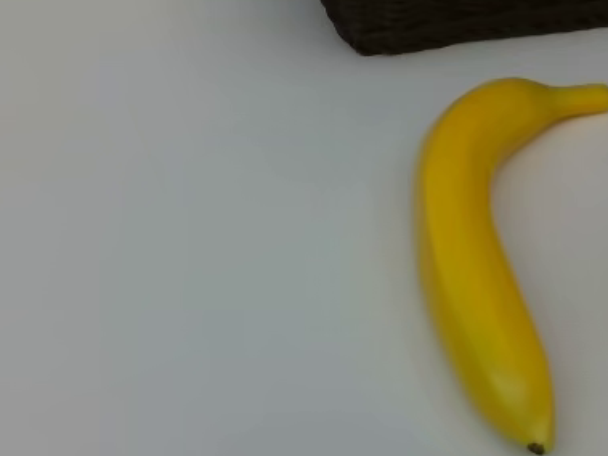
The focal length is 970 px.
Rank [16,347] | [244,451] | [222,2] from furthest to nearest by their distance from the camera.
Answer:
[222,2]
[16,347]
[244,451]

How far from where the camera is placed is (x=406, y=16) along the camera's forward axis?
49.7cm

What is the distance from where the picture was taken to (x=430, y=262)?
0.41 m

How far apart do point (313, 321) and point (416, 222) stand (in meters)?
0.06

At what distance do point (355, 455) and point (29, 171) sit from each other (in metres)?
0.23

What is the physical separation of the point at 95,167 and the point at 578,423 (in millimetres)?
267

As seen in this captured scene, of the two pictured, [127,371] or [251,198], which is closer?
[127,371]

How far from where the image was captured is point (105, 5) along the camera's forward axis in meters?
0.58

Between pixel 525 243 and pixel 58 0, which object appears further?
pixel 58 0

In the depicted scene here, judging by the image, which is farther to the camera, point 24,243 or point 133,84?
point 133,84

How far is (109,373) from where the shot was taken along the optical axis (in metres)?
0.42

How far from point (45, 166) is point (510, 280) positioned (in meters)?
0.25

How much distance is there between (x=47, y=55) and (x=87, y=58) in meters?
0.03

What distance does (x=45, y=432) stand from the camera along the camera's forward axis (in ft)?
1.34

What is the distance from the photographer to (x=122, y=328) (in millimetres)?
437

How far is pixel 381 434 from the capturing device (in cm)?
38.9

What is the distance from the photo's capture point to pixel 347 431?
0.39m

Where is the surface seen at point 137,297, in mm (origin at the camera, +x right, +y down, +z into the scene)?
(-76, 32, 446)

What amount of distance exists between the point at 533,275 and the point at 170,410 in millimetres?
167

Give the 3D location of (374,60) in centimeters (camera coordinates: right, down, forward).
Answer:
(3.8, -8.9, 52.5)

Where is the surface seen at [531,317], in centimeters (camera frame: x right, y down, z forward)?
(9.7, 3.8, 41.4)

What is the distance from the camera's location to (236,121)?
1.671 feet

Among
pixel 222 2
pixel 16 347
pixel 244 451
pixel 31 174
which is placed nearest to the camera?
pixel 244 451
